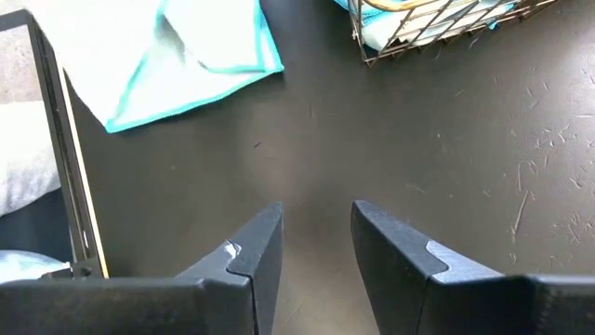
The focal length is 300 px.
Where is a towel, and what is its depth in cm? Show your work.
Location: (155, 56)
Edges: (63, 66), (282, 66)
Span in pixels = 282 − 63 = 219 px
Real span ≈ 20.5 cm
Distance from the camera = focal length × real span ÷ span in pixels = 300 × 20.5 ÷ 219 = 28.1 cm
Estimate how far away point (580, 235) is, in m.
0.26
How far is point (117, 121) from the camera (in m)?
0.29
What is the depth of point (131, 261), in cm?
27.6
